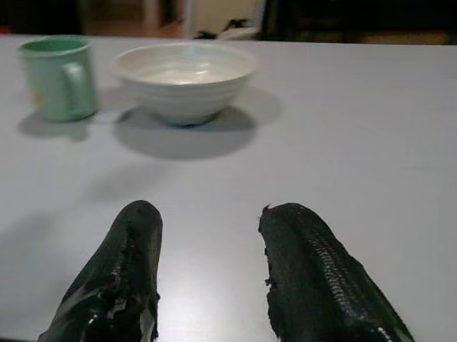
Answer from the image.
### Set the gripper width for the mug: how wide is it? Use inches. No need to be exact.
Approx. 3in

### For this image, determine the depth of the mug. Use inches. No need to be exact.
Approx. 14in

